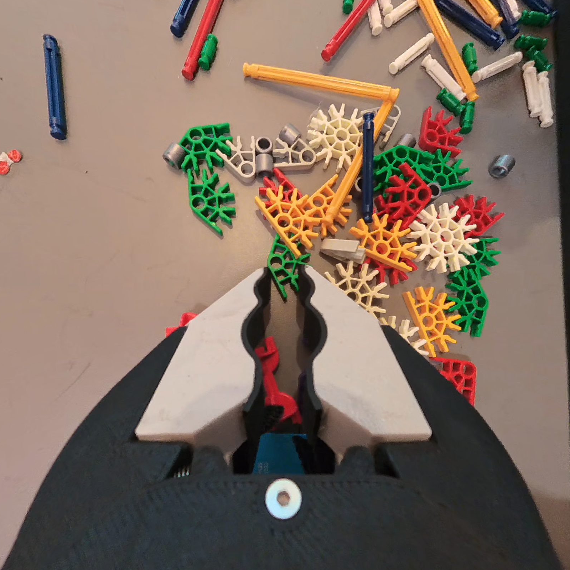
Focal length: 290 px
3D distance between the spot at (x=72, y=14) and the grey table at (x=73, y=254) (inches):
5.3
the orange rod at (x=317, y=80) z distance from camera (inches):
6.4
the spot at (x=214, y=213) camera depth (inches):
6.0
